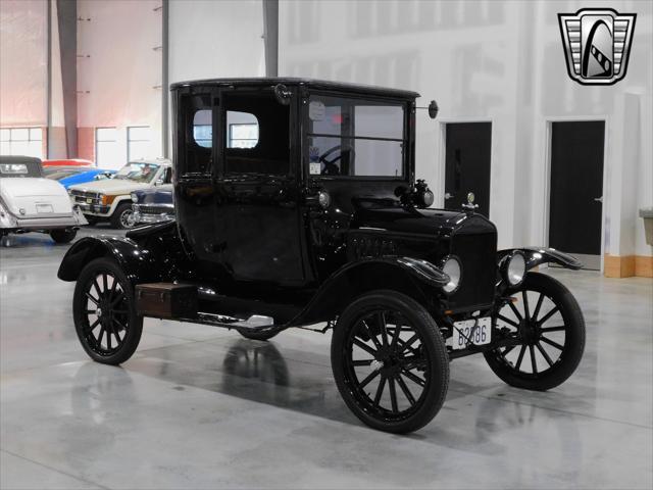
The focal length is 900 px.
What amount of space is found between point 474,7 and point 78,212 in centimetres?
745

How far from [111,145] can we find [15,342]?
21957mm

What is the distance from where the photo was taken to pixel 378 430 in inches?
185

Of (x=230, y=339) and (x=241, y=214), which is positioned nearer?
(x=241, y=214)

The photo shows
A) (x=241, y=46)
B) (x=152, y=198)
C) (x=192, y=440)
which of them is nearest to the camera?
(x=192, y=440)

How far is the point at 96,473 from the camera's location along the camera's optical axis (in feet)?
13.1

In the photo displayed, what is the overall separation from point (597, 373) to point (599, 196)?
6850mm

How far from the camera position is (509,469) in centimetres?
411

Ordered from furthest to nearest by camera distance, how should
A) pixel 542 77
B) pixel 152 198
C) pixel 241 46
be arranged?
pixel 241 46, pixel 152 198, pixel 542 77

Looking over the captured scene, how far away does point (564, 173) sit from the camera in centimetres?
1268

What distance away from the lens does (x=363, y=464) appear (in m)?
4.16

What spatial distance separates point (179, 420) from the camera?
15.9 ft

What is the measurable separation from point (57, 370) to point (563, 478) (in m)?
3.48

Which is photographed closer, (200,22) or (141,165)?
(141,165)

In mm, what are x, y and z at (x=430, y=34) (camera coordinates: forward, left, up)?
(13719, -1575, 3204)

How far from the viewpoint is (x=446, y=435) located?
462cm

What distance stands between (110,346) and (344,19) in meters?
9.80

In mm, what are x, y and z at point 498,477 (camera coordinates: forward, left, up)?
(3992, -761, -1027)

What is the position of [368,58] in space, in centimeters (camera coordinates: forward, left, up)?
(1448, -68, 299)

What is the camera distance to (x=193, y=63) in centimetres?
2434

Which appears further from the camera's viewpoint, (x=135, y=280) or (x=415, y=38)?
(x=415, y=38)

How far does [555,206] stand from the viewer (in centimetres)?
1280

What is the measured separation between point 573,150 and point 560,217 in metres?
0.96
